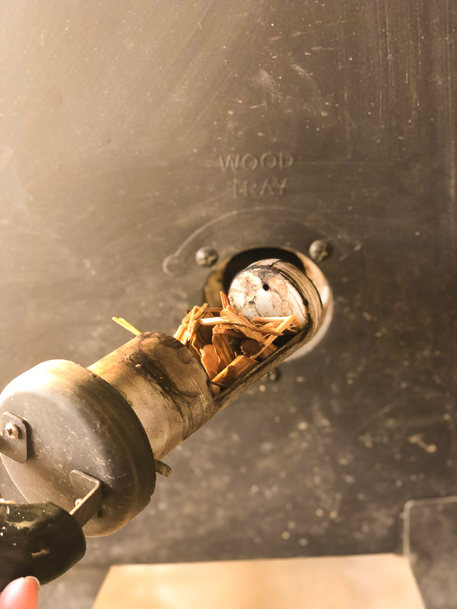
The z-distance from the camera to the circular opening is 22in.
The surface at 395,260 lies at roughly 21in from the camera.
For the metal clamp at 85,496 versus the surface at 318,418, closer to the camera is the metal clamp at 85,496.
The distance from the camera to the surface at 168,385 is 16in.
distance from the circular opening at 265,253 to the metal clamp at 85,496 is roughly 9in
